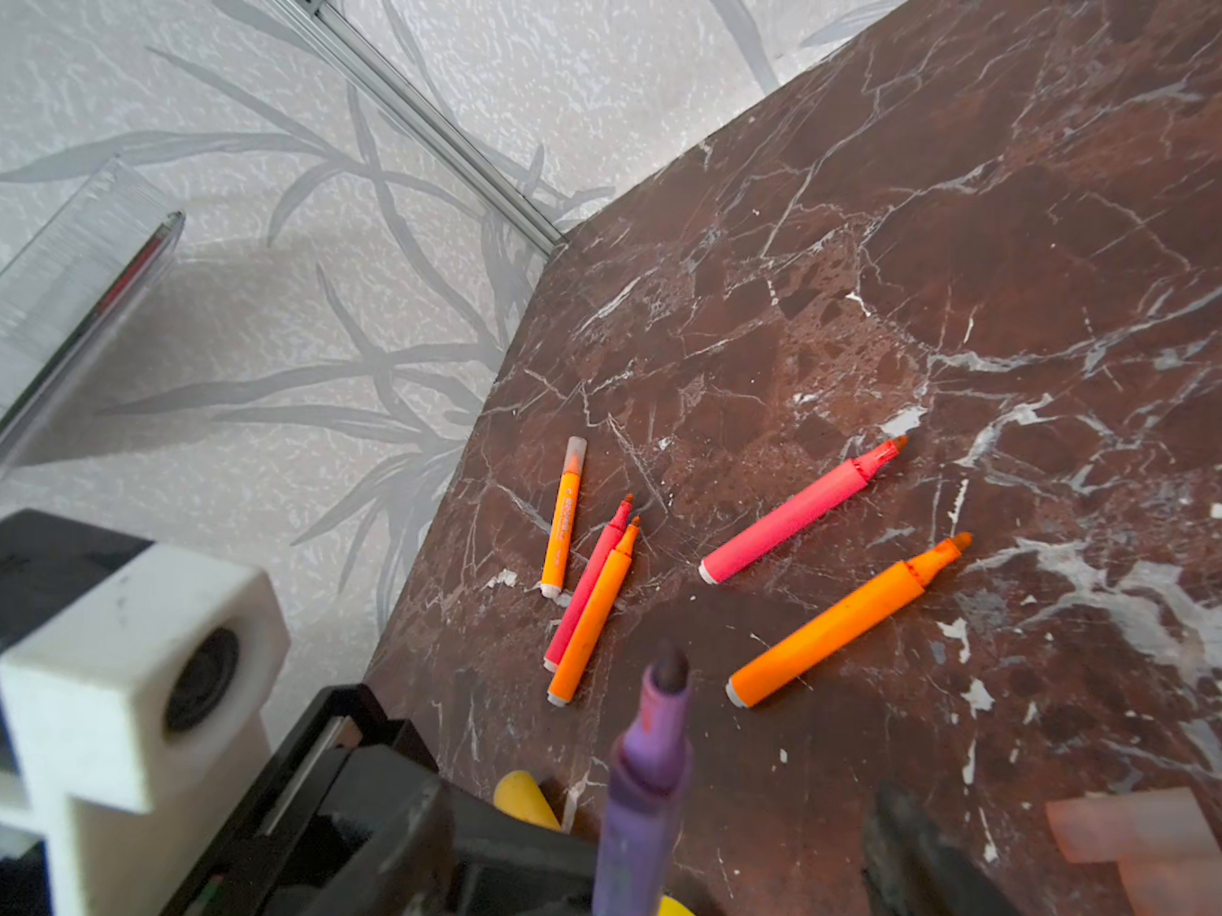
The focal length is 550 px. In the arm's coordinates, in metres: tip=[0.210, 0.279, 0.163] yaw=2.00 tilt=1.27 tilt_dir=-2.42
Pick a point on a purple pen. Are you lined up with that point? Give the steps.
Purple pen: pixel (644, 811)
Spot straight below the gripper: (649, 806)
Offset right in the picture ≈ -0.004 m
Offset up in the picture ≈ -0.001 m
Picture right, in the arm's axes = (cos(yaw), sin(yaw)) = (cos(2.00), sin(2.00)) = (-0.416, 0.909)
Picture up, in the arm's axes = (-sin(yaw), cos(yaw)) = (-0.909, -0.416)
Move = offset right · picture right + offset up · picture up = -0.004 · (-0.416, 0.909) + (-0.001) · (-0.909, -0.416) = (0.003, -0.003) m
New position = tip + move = (0.210, 0.279) + (0.003, -0.003) = (0.213, 0.276) m
Length of the move = √(0.003² + (-0.003)²) = 0.004 m
Lined up (within 0.02 m)? 0.004 < 0.02, so yes
